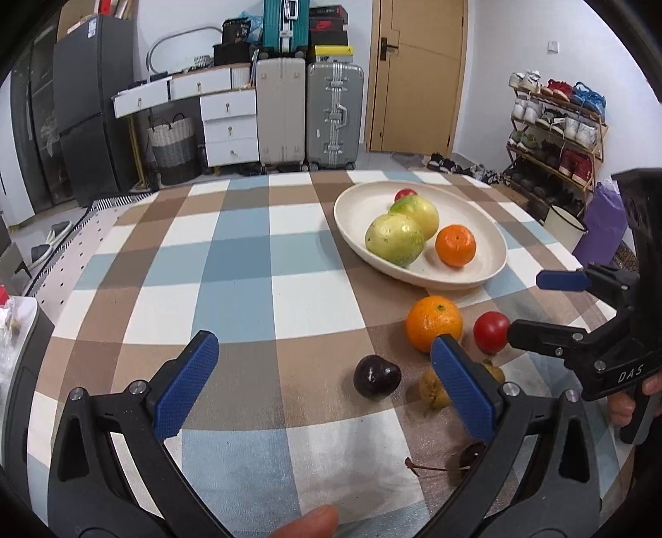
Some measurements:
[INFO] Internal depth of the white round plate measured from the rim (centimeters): 2.5
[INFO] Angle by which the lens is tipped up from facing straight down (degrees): 48
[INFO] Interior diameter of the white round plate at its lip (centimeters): 19.1
